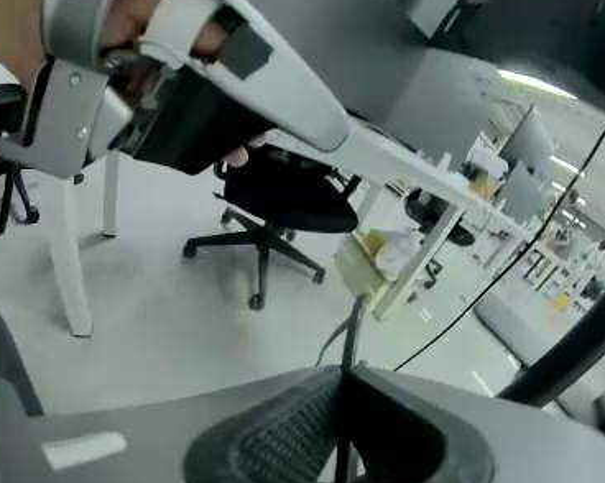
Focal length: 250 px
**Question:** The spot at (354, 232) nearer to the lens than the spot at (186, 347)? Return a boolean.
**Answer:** false

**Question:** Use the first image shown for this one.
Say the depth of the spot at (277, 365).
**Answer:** 0.783 m

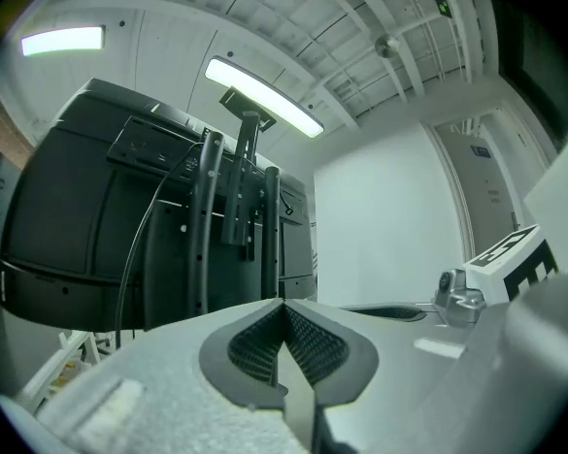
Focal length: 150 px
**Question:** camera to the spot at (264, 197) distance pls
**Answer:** 0.452 m

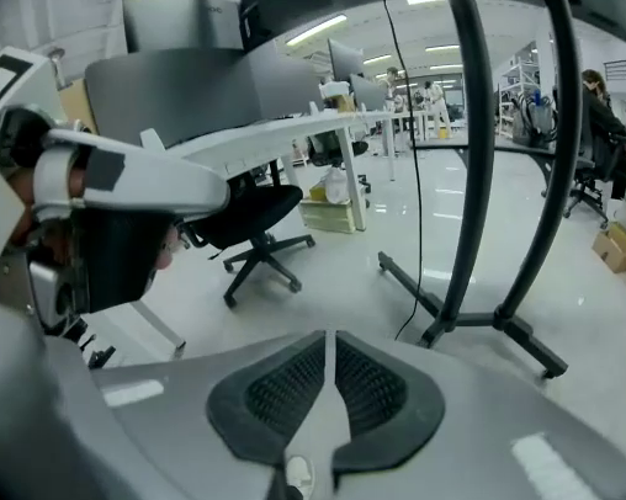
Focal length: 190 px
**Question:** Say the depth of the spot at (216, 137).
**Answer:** 0.381 m

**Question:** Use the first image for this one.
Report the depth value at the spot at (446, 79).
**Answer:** 0.480 m

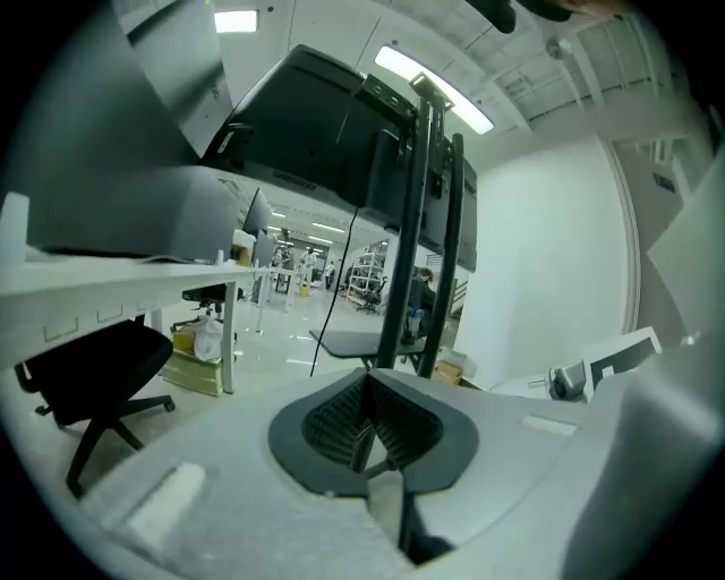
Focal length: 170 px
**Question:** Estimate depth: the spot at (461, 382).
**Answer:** 1.424 m

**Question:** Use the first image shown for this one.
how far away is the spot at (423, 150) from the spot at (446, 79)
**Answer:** 0.194 m

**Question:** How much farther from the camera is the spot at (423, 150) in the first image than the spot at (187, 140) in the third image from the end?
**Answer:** 0.304 m

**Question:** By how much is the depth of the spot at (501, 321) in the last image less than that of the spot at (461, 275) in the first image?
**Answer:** 0.997 m

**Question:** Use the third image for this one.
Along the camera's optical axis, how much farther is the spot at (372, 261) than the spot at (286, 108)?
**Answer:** 0.424 m

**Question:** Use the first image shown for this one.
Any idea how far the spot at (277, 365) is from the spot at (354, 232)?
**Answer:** 0.827 m

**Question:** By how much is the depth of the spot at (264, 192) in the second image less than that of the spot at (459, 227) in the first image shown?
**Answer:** 1.086 m

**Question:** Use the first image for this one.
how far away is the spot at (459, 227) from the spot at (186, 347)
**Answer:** 1.748 m

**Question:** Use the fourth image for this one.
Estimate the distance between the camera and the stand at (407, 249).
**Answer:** 0.399 m

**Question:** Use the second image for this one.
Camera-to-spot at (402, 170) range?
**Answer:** 1.066 m

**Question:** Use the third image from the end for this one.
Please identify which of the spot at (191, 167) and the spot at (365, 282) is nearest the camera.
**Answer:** the spot at (191, 167)

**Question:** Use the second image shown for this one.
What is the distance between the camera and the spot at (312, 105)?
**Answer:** 1.385 m

